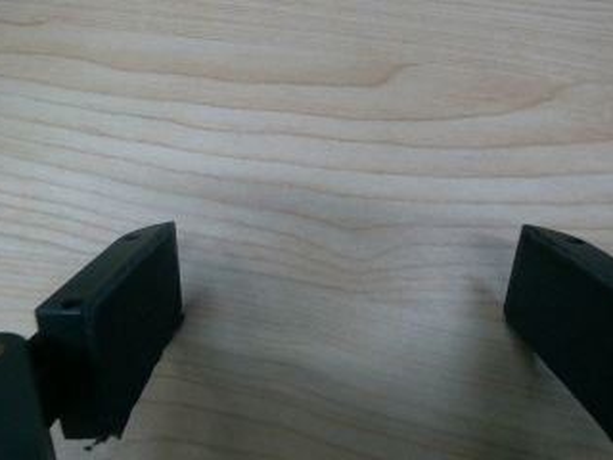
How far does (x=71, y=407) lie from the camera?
0.206ft

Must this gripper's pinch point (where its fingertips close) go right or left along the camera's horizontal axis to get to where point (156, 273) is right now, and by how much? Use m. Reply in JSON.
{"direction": "left", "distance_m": 0.036}

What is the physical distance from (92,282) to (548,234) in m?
0.084

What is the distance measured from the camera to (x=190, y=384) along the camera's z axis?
9.5cm

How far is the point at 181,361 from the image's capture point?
0.098 m

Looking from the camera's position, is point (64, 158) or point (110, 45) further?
point (110, 45)

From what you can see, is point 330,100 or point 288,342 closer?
point 288,342

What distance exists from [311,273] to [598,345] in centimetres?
6.2

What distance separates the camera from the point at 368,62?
143mm

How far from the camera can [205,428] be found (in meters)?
0.091

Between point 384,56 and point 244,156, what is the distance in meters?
0.063

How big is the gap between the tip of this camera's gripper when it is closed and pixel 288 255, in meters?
0.013

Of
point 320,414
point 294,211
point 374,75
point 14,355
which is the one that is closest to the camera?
point 14,355

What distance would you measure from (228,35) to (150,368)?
121 mm

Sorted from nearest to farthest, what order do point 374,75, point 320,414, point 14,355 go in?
point 14,355 → point 320,414 → point 374,75

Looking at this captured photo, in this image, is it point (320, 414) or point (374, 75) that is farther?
point (374, 75)

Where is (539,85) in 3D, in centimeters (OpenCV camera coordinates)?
(7.7, -4.8, 13.8)

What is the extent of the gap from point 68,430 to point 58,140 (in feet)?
0.311

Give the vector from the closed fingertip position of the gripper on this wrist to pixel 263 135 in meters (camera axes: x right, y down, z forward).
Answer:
(-0.021, -0.036, 0.016)

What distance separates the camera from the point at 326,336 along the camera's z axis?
0.100 meters

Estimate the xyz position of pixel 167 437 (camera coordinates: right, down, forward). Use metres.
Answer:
(-0.030, 0.045, 0.090)

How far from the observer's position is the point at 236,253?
0.362ft

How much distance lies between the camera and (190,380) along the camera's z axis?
9.6 cm

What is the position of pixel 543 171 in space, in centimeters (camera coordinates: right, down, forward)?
(6.9, -1.7, 12.2)

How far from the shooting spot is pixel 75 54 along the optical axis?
14.5 cm

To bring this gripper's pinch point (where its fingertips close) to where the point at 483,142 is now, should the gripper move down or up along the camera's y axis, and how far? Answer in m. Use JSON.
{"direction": "up", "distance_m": 0.033}

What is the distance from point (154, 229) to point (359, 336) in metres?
0.053
